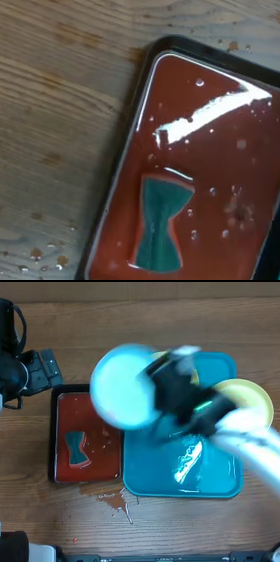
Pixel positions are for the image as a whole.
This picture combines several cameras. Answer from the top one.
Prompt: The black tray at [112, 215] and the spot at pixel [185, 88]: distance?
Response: ~0.147 m

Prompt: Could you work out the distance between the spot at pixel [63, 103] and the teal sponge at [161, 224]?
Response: ~0.155 m

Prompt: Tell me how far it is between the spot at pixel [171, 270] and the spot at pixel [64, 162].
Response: ~0.156 m

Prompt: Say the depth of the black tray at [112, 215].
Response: ~0.365 m

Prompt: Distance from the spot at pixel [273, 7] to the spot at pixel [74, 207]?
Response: ~0.288 m

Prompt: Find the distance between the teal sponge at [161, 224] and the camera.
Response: ~0.361 m

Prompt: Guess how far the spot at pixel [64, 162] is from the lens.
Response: ~0.365 m

